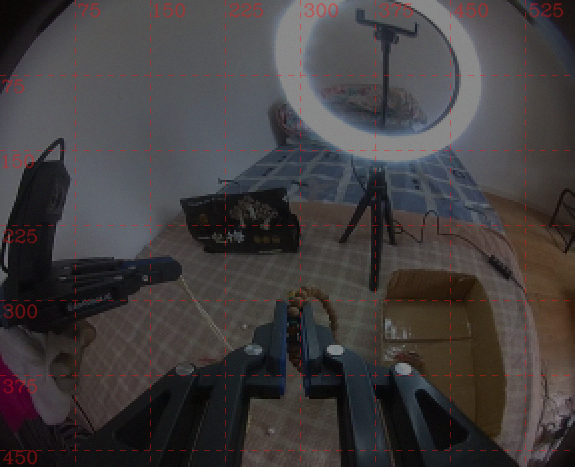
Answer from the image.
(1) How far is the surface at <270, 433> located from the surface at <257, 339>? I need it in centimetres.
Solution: approx. 22.3 centimetres
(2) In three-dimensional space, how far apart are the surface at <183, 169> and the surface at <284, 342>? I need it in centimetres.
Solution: approx. 70.6 centimetres
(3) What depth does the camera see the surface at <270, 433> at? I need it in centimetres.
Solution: approx. 20.3 centimetres
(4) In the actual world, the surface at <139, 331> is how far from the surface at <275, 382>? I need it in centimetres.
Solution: approx. 41.4 centimetres
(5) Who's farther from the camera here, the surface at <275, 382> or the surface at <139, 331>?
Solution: the surface at <139, 331>
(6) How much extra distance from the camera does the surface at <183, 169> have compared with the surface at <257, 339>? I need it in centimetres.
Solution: approx. 53.7 centimetres
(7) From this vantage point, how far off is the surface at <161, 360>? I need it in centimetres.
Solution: approx. 29.5 centimetres
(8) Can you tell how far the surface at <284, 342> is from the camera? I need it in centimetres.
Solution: approx. 8.5 centimetres
